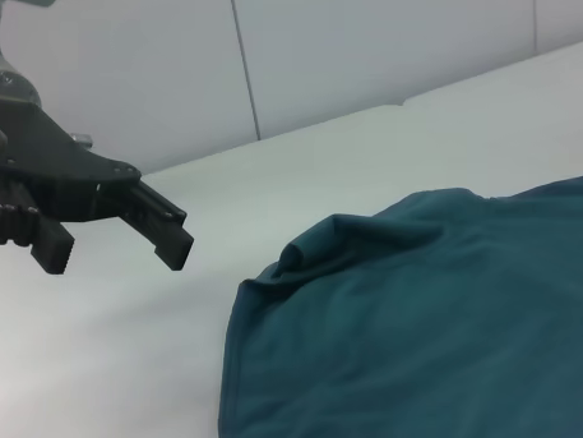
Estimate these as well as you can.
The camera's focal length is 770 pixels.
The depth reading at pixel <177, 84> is 89.1 centimeters.
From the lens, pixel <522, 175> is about 70.7 centimeters away.
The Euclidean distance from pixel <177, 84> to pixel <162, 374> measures 44.3 centimeters.
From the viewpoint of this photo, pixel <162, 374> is 53.7 centimeters away.
